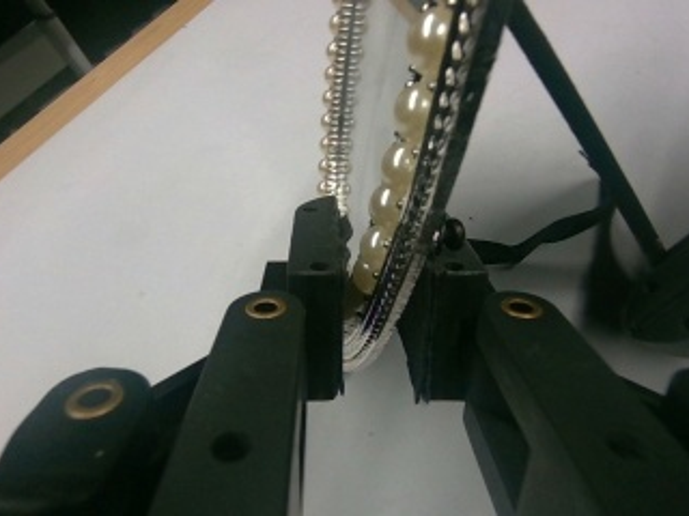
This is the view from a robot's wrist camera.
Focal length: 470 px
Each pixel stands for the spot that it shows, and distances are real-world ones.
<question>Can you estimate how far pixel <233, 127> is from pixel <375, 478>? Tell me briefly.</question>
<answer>Around 0.204 metres.</answer>
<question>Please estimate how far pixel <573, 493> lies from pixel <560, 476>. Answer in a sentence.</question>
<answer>It's about 0.003 metres.</answer>
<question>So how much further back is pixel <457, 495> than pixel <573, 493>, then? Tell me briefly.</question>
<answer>Roughly 0.076 metres.</answer>
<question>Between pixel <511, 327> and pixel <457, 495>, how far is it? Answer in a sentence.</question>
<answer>They're about 0.075 metres apart.</answer>
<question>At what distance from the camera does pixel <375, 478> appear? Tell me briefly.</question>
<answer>Somewhere near 0.132 metres.</answer>
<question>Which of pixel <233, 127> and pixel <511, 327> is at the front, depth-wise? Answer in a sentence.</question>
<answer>It's pixel <511, 327>.</answer>
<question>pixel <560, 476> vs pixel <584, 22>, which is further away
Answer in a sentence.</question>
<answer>Pixel <584, 22> is the farther one.</answer>
